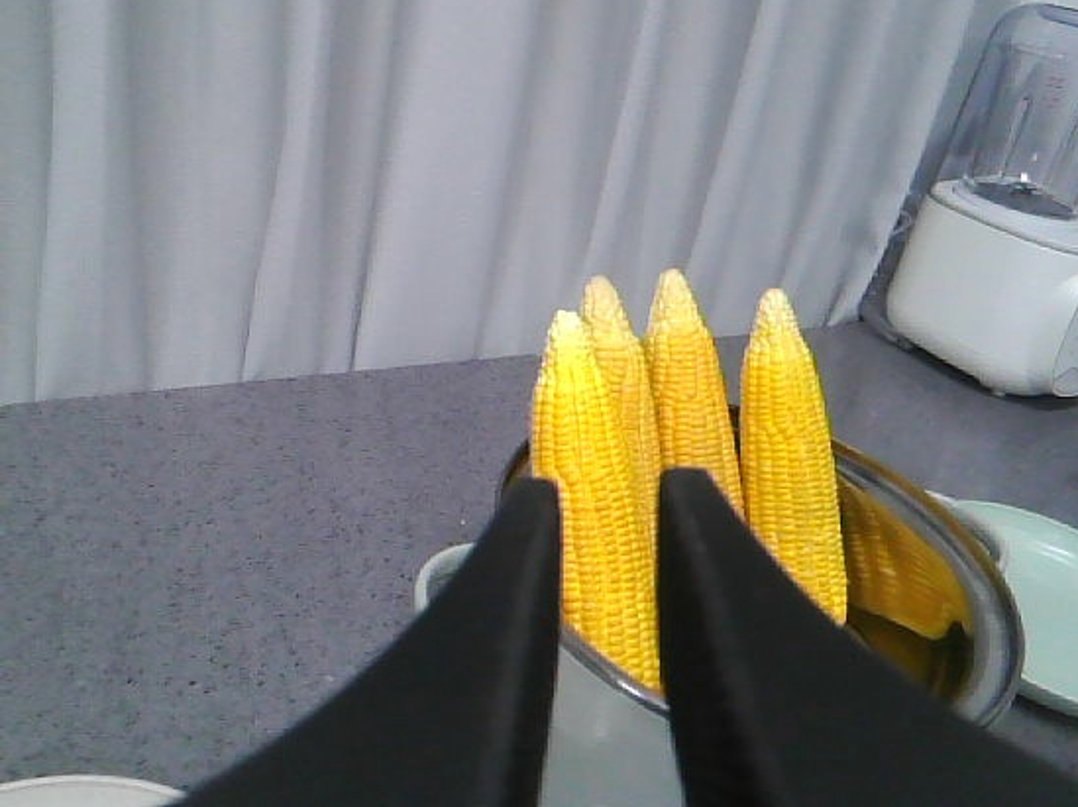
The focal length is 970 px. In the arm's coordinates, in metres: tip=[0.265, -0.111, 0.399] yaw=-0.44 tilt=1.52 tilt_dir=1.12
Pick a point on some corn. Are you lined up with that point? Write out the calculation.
Corn: at (688, 383)
Going straight down, the gripper lands: below the image
Offset right in the image ≈ 0.081 m
Offset up in the image ≈ 0.334 m
Image right, in the arm's axes = (cos(yaw), sin(yaw)) = (cos(-0.44), sin(-0.44)) = (0.905, -0.426)
Image up, in the arm's axes = (-sin(yaw), cos(yaw)) = (0.426, 0.905)
Move = offset right * image right + offset up * image up = 0.081 * (0.905, -0.426) + 0.334 * (0.426, 0.905) = (0.216, 0.268) m
Target = tip + move = (0.265, -0.111) + (0.216, 0.268) = (0.481, 0.157) m
Length of the move = sqrt(0.216^2 + 0.268^2) = 0.344 m
Lined up (within 0.02 m)? 0.344 >= 0.02, so no
